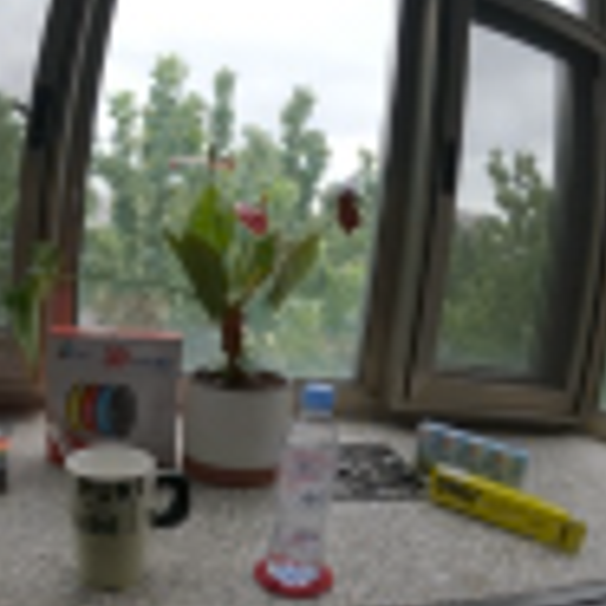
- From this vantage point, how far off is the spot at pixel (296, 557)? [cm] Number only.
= 55.7
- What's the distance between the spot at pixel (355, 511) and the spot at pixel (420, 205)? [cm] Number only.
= 68.4
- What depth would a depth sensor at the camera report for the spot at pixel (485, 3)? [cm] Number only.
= 119.6
